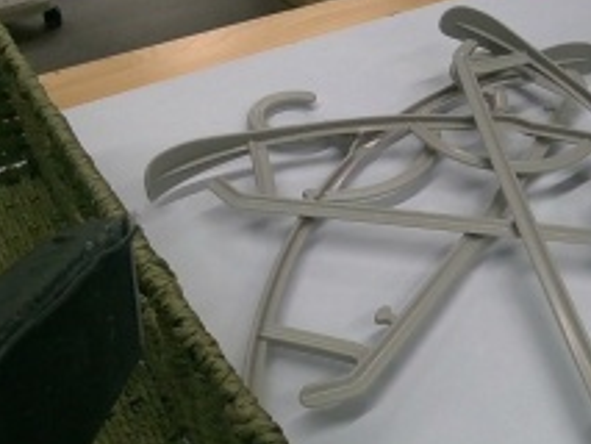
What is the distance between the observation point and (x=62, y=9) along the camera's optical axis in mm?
1837

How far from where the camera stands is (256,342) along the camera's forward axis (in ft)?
0.912

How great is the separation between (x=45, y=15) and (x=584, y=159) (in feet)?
5.667

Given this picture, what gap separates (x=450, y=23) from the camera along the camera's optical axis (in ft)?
1.459

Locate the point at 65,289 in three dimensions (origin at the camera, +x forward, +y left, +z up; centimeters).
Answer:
(7.6, 2.8, -0.8)

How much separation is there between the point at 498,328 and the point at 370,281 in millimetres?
69

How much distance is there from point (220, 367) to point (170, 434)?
128mm

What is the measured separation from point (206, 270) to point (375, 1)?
392 mm

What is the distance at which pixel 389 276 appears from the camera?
320 mm

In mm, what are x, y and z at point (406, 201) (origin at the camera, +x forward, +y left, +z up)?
(364, -68, 13)

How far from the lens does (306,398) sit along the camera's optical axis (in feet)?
0.845

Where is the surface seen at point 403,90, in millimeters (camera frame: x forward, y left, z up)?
(456, -84, 101)

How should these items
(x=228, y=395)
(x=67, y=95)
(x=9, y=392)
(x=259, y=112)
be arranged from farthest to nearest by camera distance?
(x=67, y=95) → (x=259, y=112) → (x=228, y=395) → (x=9, y=392)

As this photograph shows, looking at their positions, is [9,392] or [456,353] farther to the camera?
[456,353]

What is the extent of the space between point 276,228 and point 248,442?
22.8cm

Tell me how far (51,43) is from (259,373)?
165.7 cm

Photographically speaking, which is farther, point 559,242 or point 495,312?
point 559,242

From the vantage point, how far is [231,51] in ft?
1.707

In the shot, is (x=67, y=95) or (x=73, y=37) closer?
(x=67, y=95)

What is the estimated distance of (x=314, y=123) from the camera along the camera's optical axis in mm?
389

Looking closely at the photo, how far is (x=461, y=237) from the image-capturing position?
325 millimetres

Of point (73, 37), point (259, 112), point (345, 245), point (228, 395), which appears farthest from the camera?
point (73, 37)

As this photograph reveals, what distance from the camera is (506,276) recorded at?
0.319m
